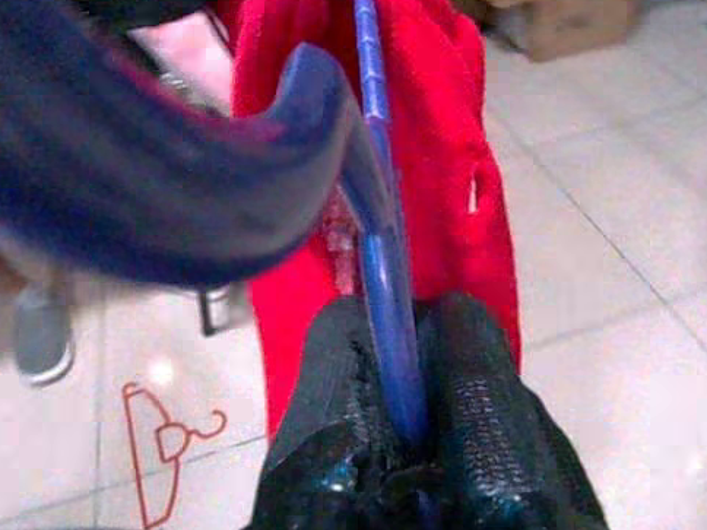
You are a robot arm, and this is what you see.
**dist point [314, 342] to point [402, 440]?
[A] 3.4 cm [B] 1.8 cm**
B

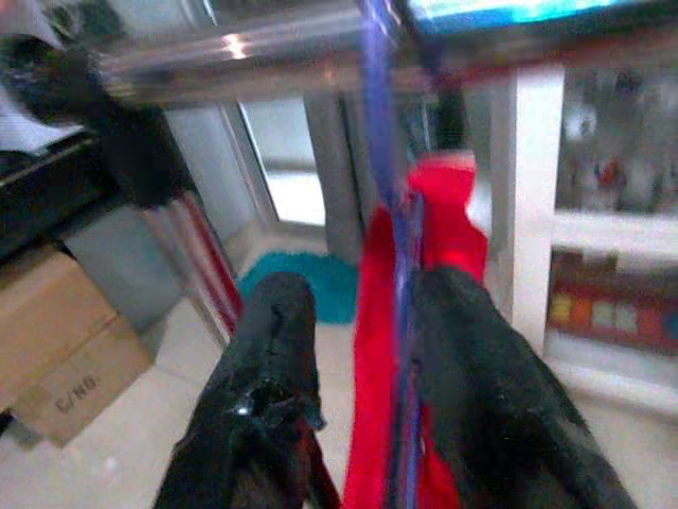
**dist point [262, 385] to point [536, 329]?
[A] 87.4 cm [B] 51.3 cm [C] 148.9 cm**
A

